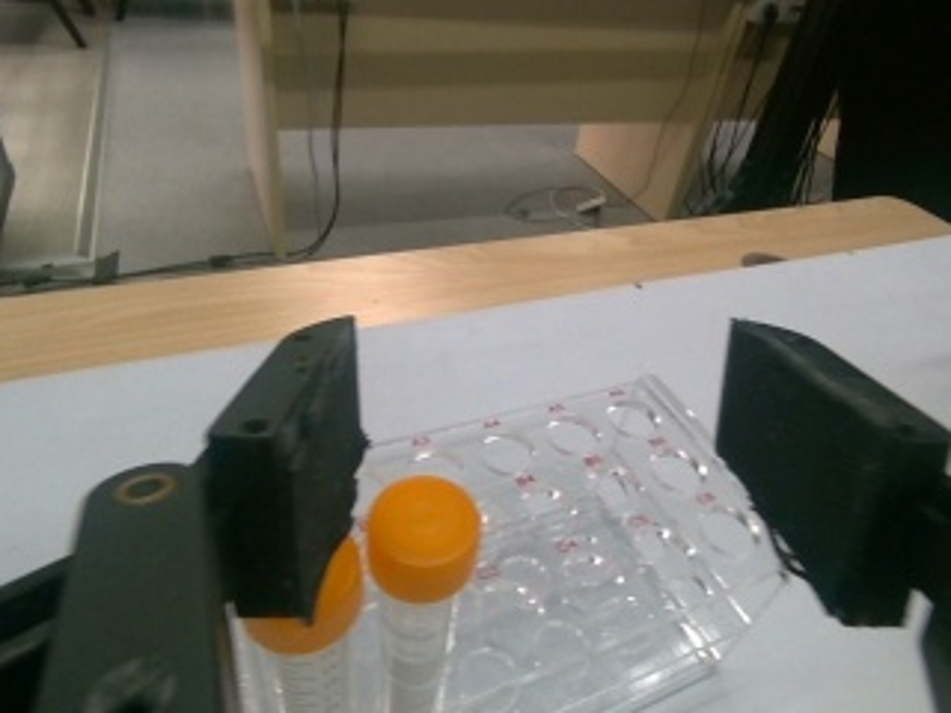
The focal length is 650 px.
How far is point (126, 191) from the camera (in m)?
1.81
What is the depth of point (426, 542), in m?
0.11
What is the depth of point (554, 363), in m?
0.35
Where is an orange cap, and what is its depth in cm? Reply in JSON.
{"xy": [426, 515], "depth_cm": 11.6}
